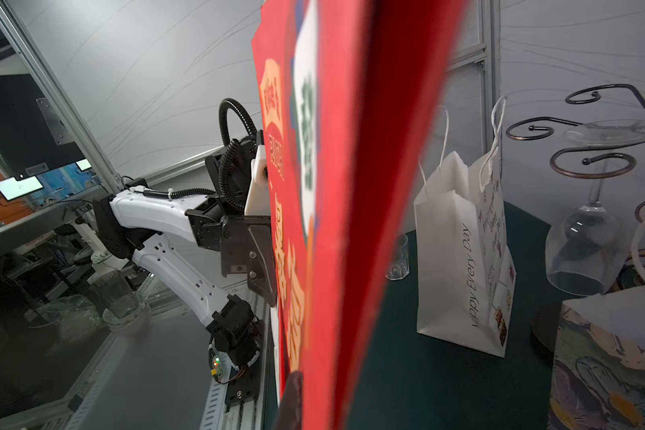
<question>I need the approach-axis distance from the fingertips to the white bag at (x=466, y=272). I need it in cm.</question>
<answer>29.9</answer>
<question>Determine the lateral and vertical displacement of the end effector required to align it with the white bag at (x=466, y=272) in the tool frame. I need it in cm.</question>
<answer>25.9 to the right and 15.5 down</answer>
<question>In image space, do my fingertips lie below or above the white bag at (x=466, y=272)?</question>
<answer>below</answer>
